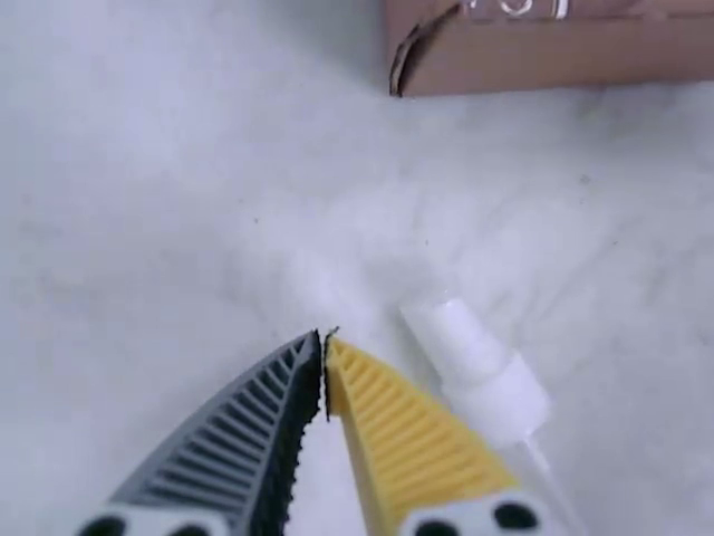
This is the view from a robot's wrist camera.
In this photo, of the spot at pixel (214, 499) and the spot at pixel (414, 228), the more distant one is the spot at pixel (414, 228).
The distance from the camera to the spot at pixel (300, 281) comes out to 0.143 m.
The Euclidean distance from the spot at pixel (300, 281) to the spot at pixel (81, 474) measures 0.079 m.
Along the camera's viewing axis, the spot at pixel (442, 337) is 0.147 m out.
The spot at pixel (81, 474) is at a depth of 0.138 m.
The direct distance between the spot at pixel (414, 228) and the spot at pixel (442, 337) works out to 0.033 m.
